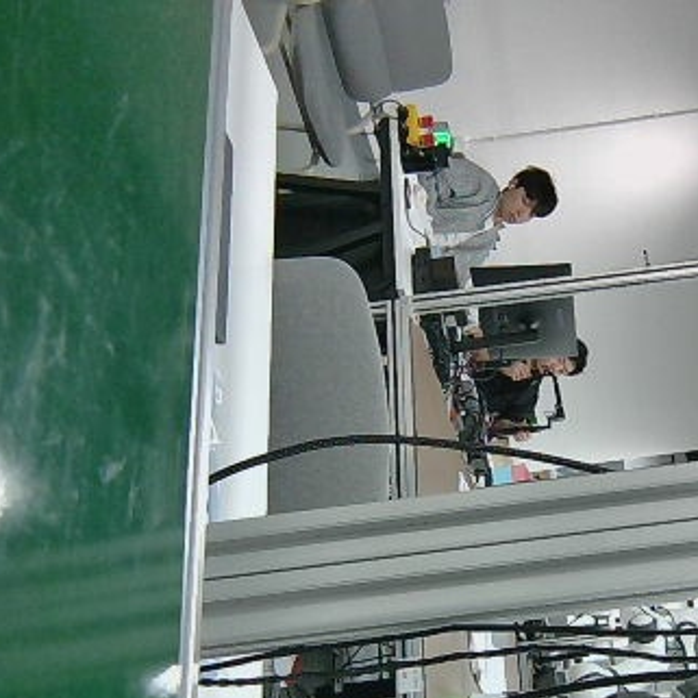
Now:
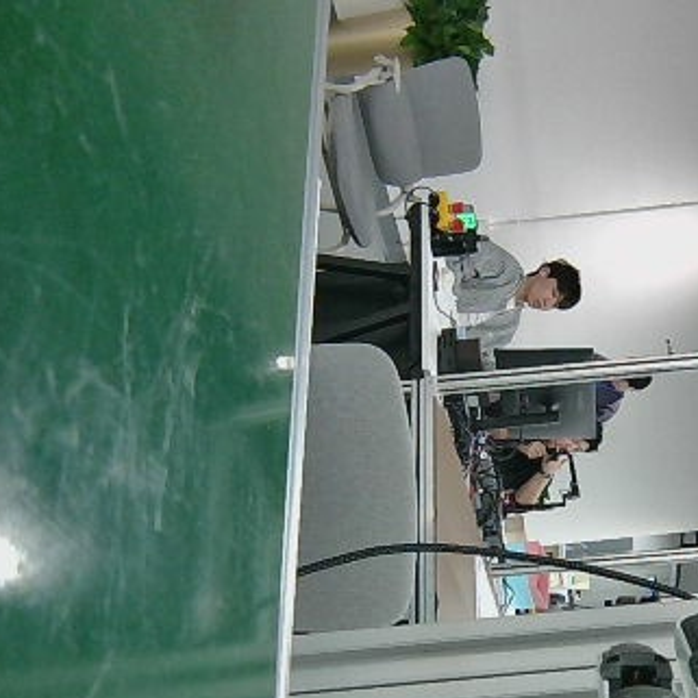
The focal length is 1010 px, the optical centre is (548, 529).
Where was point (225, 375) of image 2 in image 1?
[111, 230]
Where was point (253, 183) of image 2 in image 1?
[142, 40]
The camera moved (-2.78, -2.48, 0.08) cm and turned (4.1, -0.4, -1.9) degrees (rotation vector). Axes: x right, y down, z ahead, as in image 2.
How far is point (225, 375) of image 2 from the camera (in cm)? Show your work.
In image 1: (111, 230)
Lens distortion: small
Corrected for the turn = (111, 230) rotated by (-4.1, 0.4, 1.9) degrees = (136, 294)
Disparity in x = 136 - 225 = -89 px
Pixels from centre = 136 - 548 = -412 px
Depth = (focal length · move right - pixels from centre · move ahead) / disparity = (1010 · (-2.78) - (-412) · 0.08) / (-89) = (-2807.8 - (-32.96)) / (-89) = -2774.84 / (-89) = 31.2 cm
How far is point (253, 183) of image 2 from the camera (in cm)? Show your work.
In image 1: (142, 40)
Lens distortion: small
Corrected for the turn = (142, 40) rotated by (-4.1, 0.4, 1.9) degrees = (177, 115)
Disparity in x = 177 - 253 = -76 px
Pixels from centre = 177 - 548 = -371 px
Depth = (focal length · move right - pixels from centre · move ahead) / disparity = (1010 · (-2.78) - (-371) · 0.08) / (-76) = (-2807.8 - (-29.68)) / (-76) = -2778.12 / (-76) = 36.6 cm
